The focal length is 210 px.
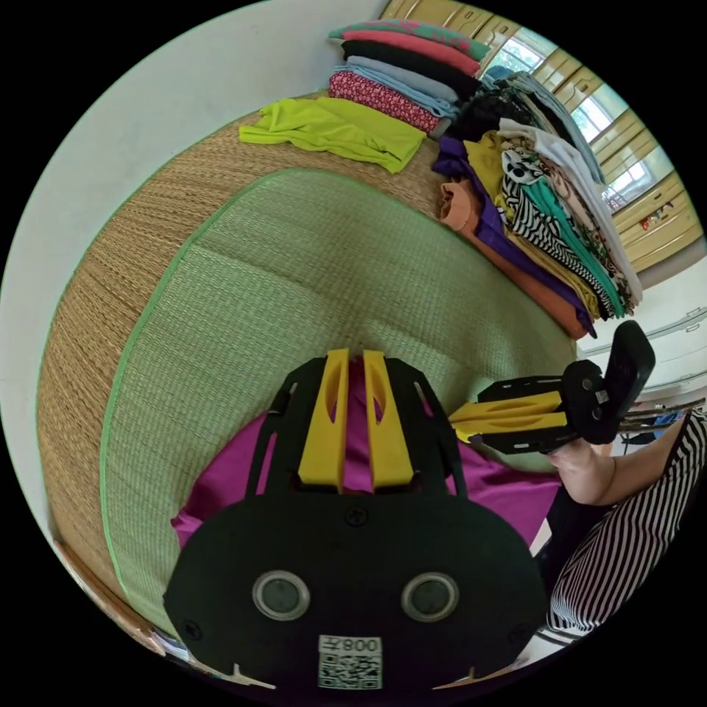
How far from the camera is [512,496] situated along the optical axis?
0.247 m

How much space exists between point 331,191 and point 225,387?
332mm

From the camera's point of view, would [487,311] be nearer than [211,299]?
No

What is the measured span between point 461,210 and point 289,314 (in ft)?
1.028

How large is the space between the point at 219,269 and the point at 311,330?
146 millimetres

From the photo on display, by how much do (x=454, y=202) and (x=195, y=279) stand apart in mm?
399

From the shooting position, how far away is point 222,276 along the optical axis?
21.3 cm

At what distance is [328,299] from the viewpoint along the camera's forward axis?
0.239 m

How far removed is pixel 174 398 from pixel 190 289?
13.3 centimetres

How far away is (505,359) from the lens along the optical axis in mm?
286

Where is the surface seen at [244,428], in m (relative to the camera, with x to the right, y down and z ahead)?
(-0.116, 0.072, 0.188)

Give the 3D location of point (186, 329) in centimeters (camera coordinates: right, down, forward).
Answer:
(-20.0, -3.5, 19.4)

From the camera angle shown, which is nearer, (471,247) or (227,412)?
(227,412)

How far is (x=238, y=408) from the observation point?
0.198 m

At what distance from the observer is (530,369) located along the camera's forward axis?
300 millimetres

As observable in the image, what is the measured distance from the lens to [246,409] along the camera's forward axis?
200 mm

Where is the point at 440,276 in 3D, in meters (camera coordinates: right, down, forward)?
(0.126, -0.125, 0.283)

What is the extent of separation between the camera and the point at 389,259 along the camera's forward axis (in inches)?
10.57

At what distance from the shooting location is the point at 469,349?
27.1 centimetres

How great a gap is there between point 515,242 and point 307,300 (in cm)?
35.1

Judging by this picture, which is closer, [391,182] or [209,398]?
[209,398]
